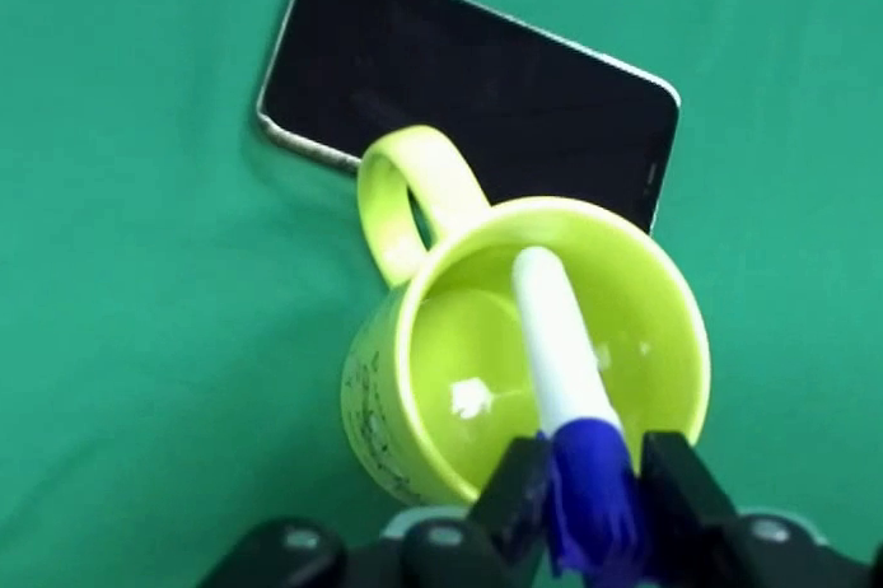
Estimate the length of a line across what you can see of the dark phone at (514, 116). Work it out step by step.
Physical size ≈ 14.6 cm
Endpoints: (280, 34), (663, 168)
Size in pixels = √((663 − 280)² + (168 − 34)²) = 406 px
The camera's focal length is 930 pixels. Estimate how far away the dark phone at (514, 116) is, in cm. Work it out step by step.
Distance = focal length × physical size ÷ size in pixels = 930 × 14.6 ÷ 406 = 33.4 cm
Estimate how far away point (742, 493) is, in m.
0.349
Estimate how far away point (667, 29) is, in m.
0.361
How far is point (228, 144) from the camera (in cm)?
31.4
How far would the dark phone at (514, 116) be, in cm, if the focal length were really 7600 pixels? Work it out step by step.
Distance = focal length × physical size ÷ size in pixels = 7600 × 14.6 ÷ 406 = 273.3 cm
